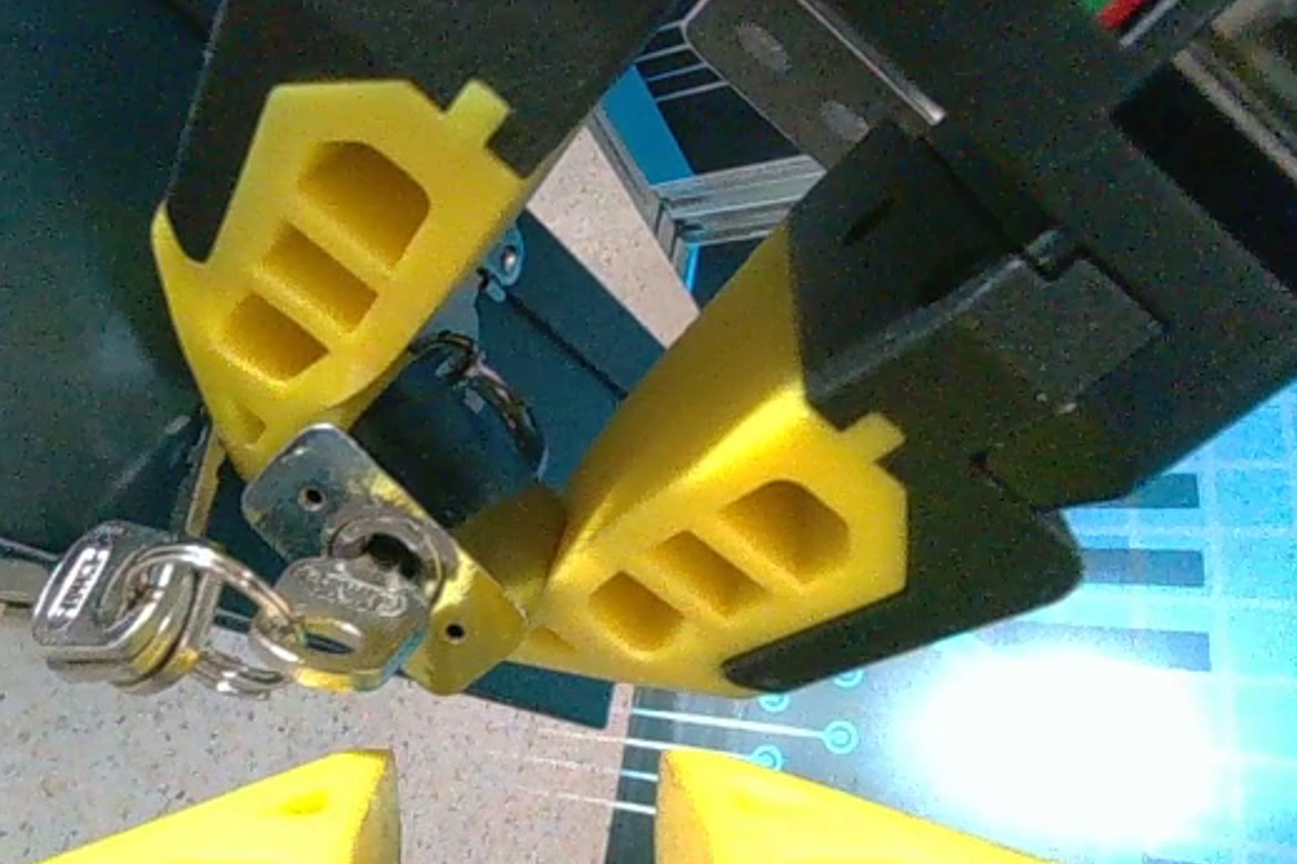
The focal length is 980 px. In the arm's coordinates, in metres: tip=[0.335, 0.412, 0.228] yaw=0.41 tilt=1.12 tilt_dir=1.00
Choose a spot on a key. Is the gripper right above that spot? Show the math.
Key: at (364, 584)
Going straight down, the gripper lands: left of the image
Gap right in the image: about -0.003 m
Gap up in the image: about 0.020 m
Image right, in the arm's axes = (cos(yaw), sin(yaw)) = (cos(0.41), sin(0.41)) = (0.917, 0.399)
Image up, in the arm's axes = (-sin(yaw), cos(yaw)) = (-0.399, 0.917)
Move = gap right * image right + gap up * image up = -0.003 * (0.917, 0.399) + 0.020 * (-0.399, 0.917) = (-0.011, 0.017) m
Target = tip + move = (0.335, 0.412) + (-0.011, 0.017) = (0.324, 0.429) m
Distance to move = sqrt((-0.011)^2 + 0.017^2) = 0.02025 m
Lined up (within 0.02 m)? 0.02025 >= 0.02, so no
